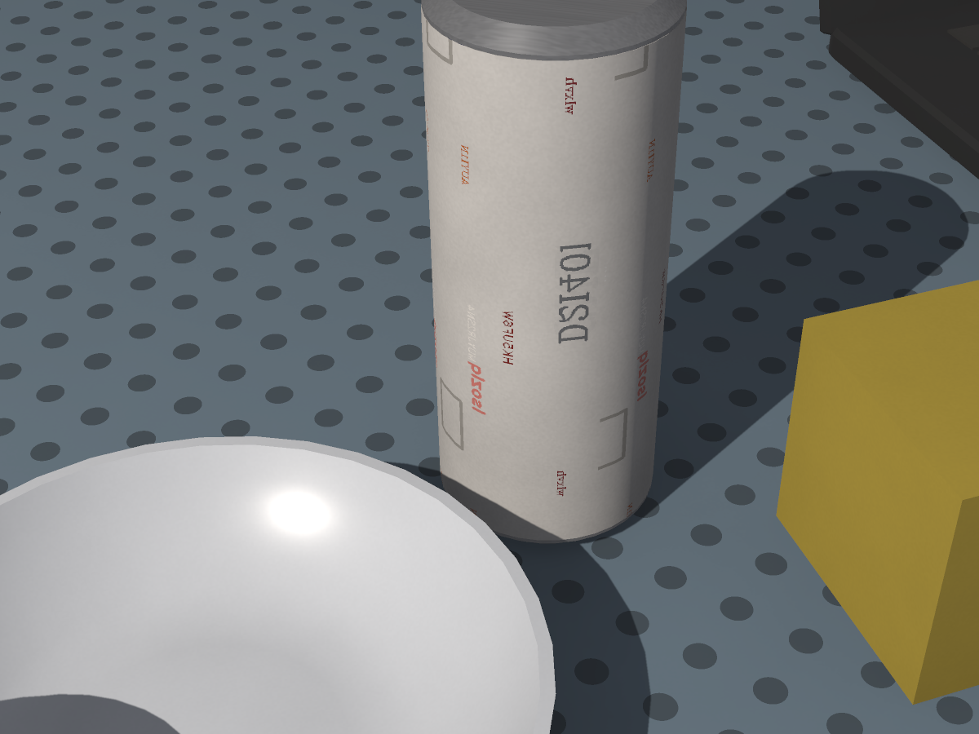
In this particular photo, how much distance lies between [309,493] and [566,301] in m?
0.079

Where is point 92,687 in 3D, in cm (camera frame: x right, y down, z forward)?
(-8.5, 6.9, 32.7)

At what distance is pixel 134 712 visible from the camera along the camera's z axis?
1.055ft

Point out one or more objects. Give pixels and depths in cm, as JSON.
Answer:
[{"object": "can", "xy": [550, 252], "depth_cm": 31.0}]

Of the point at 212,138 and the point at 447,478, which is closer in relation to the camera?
the point at 447,478

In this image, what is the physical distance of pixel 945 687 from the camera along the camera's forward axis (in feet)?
1.071

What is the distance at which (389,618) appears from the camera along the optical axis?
0.335 meters

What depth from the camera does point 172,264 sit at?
46.4cm

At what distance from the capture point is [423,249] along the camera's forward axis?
0.469 metres

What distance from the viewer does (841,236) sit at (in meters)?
0.472

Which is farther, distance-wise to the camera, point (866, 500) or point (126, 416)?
point (126, 416)

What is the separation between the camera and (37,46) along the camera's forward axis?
22.99 inches

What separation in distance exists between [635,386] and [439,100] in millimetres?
81

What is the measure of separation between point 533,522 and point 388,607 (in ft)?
0.137

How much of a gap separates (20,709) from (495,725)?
102 mm

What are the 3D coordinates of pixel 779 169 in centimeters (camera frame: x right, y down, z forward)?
(9.6, -6.6, 50.5)

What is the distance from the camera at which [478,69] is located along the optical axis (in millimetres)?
290

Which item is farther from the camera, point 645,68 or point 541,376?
point 541,376
